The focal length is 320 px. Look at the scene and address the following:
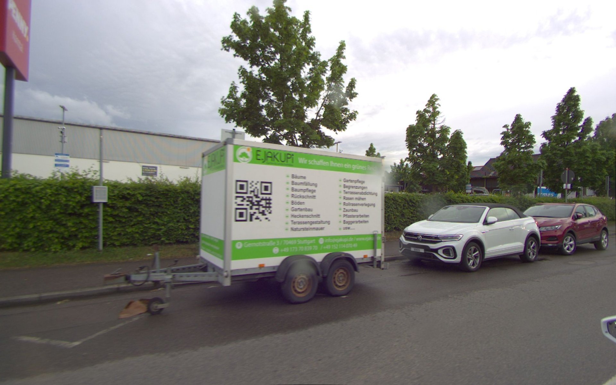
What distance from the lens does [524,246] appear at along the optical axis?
8362mm

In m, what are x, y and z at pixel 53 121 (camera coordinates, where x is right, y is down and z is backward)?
(-28.02, -7.70, -34.40)

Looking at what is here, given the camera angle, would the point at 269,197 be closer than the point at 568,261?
Yes

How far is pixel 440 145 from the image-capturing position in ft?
45.0

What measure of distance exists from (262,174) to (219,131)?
5620 mm

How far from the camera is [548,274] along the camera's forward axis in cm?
662

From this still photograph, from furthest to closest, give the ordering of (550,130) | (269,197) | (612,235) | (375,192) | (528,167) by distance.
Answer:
(550,130) > (528,167) > (612,235) > (375,192) > (269,197)

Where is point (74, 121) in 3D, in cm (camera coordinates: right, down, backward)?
(-2634, -789, -3531)

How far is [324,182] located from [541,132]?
23081 millimetres

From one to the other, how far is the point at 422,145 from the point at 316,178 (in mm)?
10187

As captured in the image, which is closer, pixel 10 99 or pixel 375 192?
pixel 375 192

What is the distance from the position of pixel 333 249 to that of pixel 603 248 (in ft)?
35.4

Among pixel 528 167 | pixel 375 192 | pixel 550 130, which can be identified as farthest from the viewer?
pixel 550 130

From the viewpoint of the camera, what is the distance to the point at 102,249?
24.7 ft

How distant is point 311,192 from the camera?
16.8ft

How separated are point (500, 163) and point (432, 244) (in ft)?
44.2

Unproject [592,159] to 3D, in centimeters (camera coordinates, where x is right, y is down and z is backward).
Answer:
(1762, -212, -1974)

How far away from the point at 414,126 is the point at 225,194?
11844mm

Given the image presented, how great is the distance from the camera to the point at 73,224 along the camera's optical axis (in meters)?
7.27

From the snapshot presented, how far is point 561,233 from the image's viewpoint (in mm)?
9572

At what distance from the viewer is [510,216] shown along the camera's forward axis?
815 cm

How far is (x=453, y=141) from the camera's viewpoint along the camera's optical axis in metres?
13.3

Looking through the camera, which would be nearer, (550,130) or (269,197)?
(269,197)
